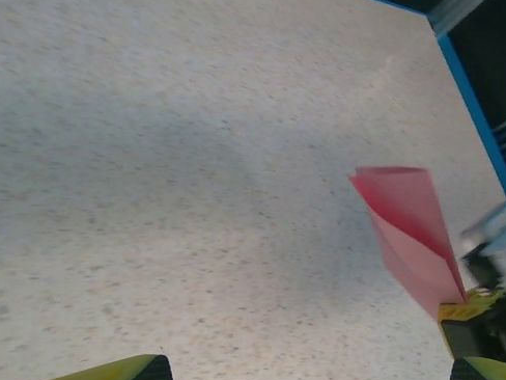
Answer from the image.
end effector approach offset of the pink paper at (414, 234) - 18.8 cm
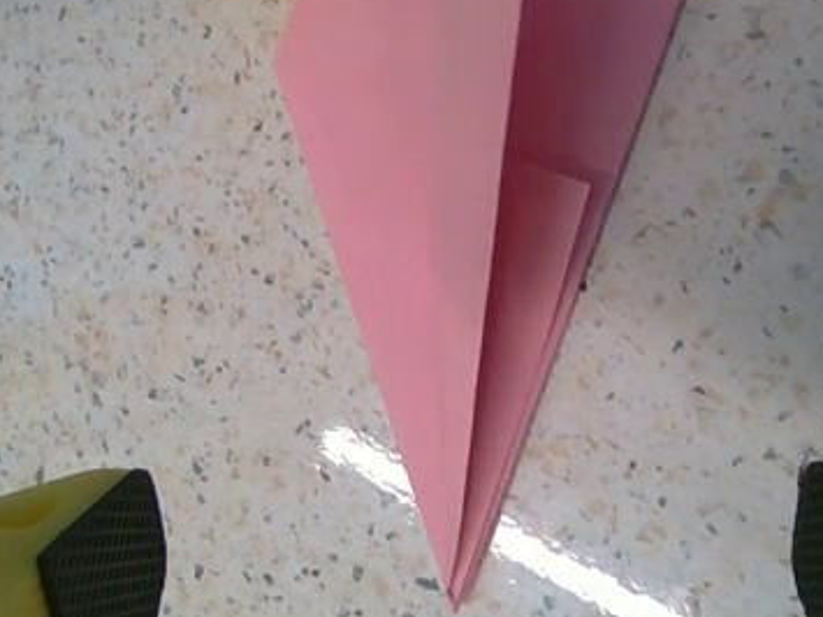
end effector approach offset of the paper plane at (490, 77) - 11.3 cm
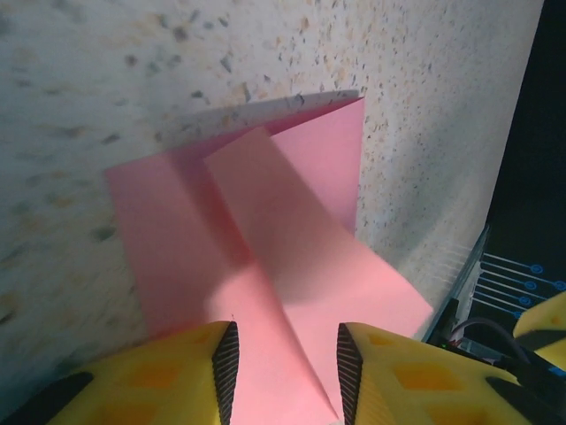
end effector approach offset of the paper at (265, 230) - 2.0 cm
